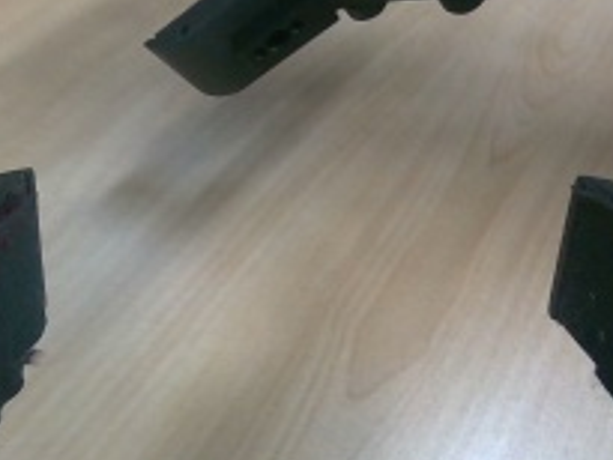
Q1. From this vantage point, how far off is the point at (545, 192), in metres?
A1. 0.278 metres.

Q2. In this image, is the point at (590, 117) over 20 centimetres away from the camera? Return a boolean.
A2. True

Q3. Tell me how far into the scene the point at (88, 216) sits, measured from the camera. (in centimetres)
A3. 22.1 centimetres.

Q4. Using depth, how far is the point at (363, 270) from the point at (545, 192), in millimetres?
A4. 94 millimetres.

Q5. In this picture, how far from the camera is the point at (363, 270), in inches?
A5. 9.3 inches.

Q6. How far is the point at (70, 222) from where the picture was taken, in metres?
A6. 0.218 metres.

